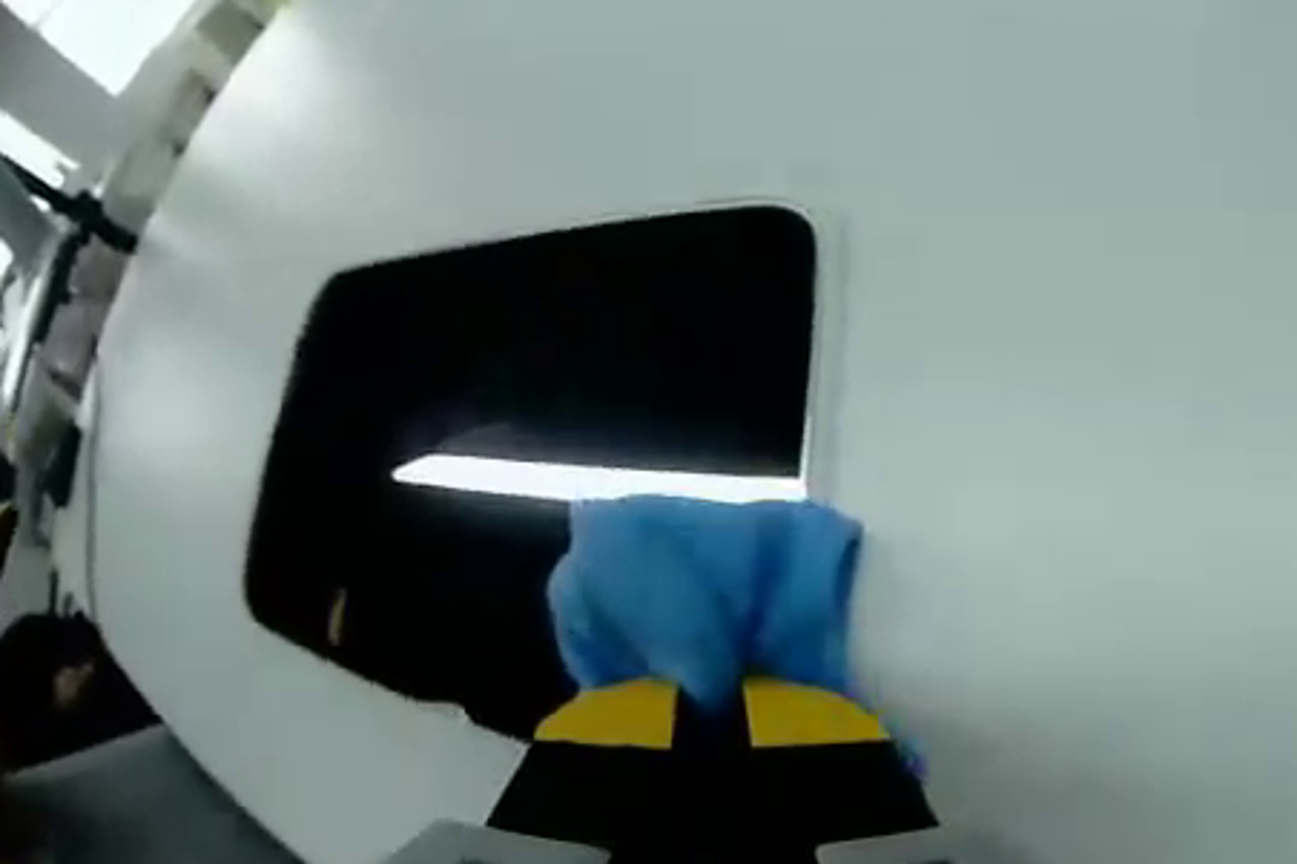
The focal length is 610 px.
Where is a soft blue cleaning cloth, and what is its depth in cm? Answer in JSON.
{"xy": [701, 595], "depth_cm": 10.6}
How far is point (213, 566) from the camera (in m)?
0.23
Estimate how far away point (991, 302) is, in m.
0.14
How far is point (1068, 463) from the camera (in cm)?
12.2
